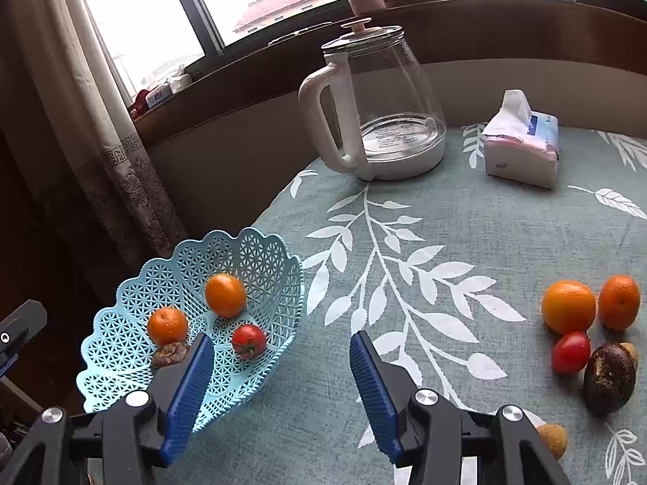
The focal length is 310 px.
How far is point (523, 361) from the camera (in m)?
0.15
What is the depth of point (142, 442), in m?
0.06
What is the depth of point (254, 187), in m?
0.80
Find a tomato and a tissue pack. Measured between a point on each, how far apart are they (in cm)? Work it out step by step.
Tomato: pixel (249, 341), depth: about 22.5 cm
Tissue pack: pixel (521, 139), depth: about 24.0 cm
Offset across the image: about 34.5 cm
Depth offset = 24.0 - 22.5 = 1.5 cm
Distance = sqrt(offset across the image^2 + depth offset^2) = sqrt(34.5^2 + 1.5^2) = 34.5 cm
